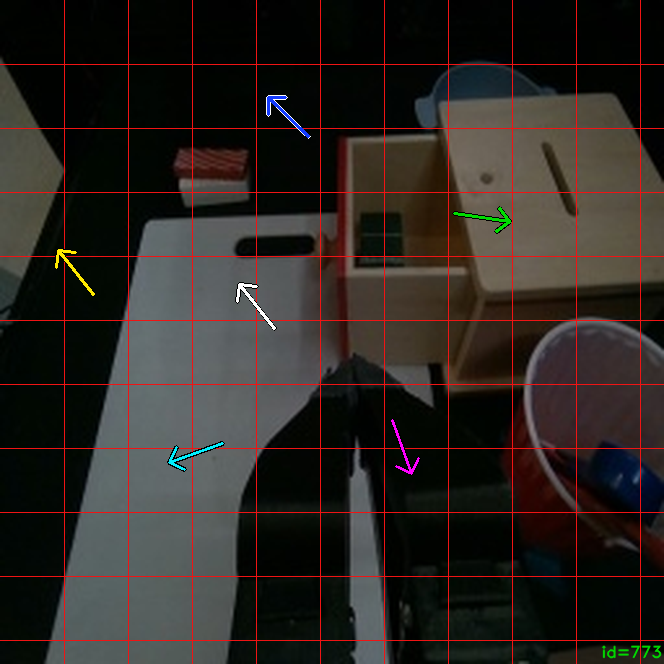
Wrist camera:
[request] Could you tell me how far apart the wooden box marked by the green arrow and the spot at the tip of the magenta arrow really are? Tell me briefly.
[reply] I get 25.0 cm.
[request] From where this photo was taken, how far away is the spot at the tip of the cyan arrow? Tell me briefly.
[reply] Around 32.8 cm.
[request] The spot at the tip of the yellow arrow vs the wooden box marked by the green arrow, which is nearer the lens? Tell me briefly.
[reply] It's the wooden box marked by the green arrow.
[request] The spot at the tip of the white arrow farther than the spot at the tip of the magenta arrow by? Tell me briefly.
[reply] Looks like 33.2 cm.
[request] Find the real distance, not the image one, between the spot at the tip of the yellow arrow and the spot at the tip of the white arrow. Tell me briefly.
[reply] 20.4 cm or so.
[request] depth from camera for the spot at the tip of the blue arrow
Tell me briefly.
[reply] Close to 56.5 cm.
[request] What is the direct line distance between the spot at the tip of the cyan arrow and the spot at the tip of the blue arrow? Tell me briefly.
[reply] It comes to 40.3 cm.
